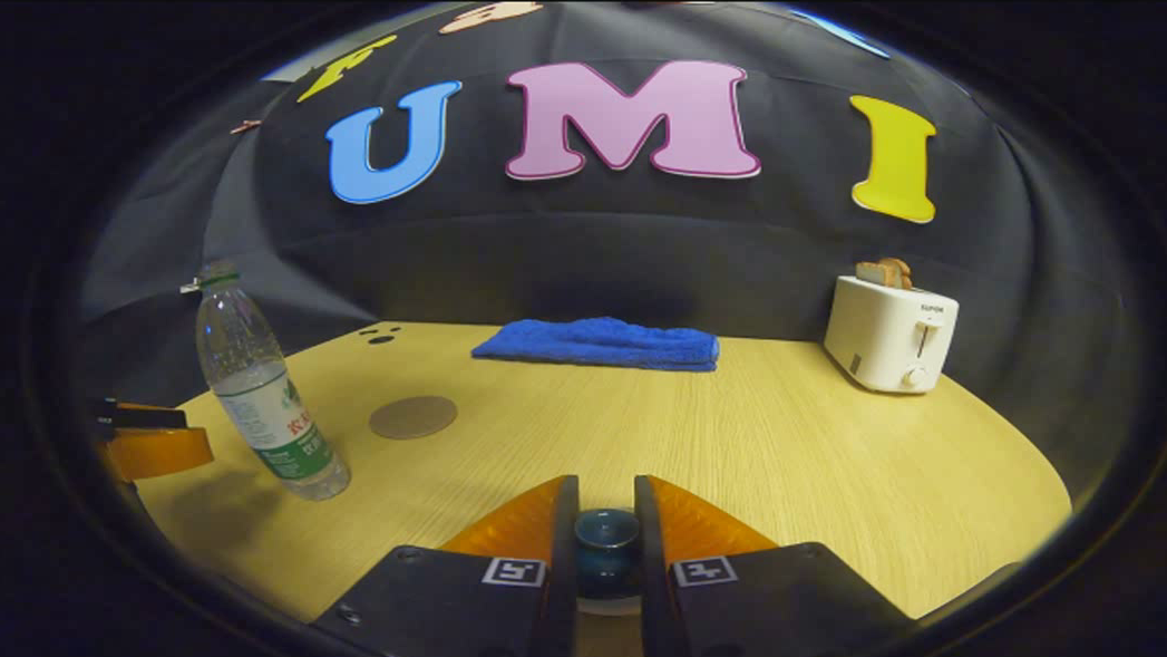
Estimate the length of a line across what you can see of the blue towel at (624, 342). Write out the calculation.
Physical span ≈ 37.0 cm
Edges: (495, 334), (718, 349)
Apparent span = sqrt((718 - 495)^2 + (349 - 334)^2) = 224 px
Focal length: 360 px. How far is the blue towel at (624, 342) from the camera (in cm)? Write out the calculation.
Distance from the camera = focal length * physical span / apparent span = 360 * 37.0 / 224 = 59.5 cm
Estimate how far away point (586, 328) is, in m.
0.587
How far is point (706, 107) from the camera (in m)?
0.405
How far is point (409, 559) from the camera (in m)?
0.064
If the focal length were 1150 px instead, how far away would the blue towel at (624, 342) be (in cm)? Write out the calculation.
Distance from the camera = focal length * physical span / apparent span = 1150 * 37.0 / 224 = 190.0 cm
